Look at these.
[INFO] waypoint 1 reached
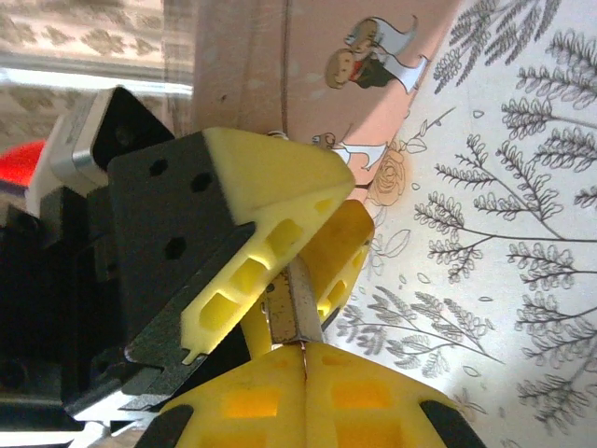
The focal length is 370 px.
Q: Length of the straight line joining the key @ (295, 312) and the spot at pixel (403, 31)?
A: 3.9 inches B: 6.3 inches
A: A
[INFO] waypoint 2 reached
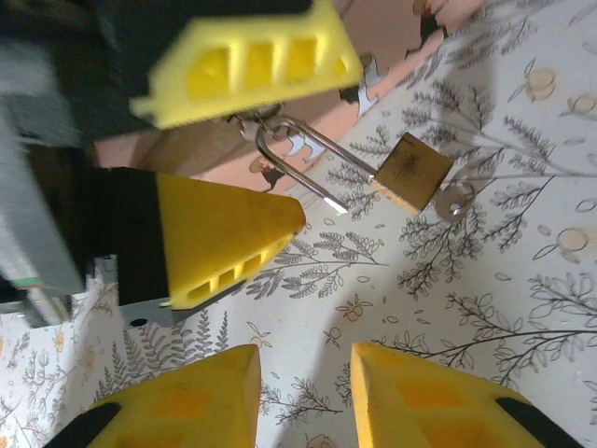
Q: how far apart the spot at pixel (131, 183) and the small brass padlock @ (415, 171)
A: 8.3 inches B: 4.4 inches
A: B
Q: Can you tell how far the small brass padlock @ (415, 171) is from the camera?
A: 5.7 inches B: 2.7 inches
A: A
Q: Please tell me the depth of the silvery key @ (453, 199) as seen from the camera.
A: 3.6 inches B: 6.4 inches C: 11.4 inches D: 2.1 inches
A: B
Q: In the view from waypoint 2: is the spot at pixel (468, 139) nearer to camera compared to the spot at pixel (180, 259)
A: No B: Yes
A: A
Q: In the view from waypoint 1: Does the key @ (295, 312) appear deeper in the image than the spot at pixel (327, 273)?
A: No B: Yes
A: A
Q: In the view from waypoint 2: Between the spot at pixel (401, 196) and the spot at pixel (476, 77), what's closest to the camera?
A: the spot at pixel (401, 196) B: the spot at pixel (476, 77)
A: A
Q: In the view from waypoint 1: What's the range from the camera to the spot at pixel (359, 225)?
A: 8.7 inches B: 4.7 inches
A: B
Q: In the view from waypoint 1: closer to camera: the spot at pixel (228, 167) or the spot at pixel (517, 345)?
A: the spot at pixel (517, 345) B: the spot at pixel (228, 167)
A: B
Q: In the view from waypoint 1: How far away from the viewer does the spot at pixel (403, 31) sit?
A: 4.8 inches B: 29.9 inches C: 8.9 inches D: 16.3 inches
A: A
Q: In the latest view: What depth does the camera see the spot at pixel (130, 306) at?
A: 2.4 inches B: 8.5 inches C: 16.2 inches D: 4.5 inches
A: D
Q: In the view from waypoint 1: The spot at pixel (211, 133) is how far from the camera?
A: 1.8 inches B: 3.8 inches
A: B
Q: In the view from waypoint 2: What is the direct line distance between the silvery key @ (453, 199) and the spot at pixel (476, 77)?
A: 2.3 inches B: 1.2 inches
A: A
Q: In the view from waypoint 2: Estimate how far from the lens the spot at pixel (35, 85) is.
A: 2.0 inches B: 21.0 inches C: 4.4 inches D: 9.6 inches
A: A
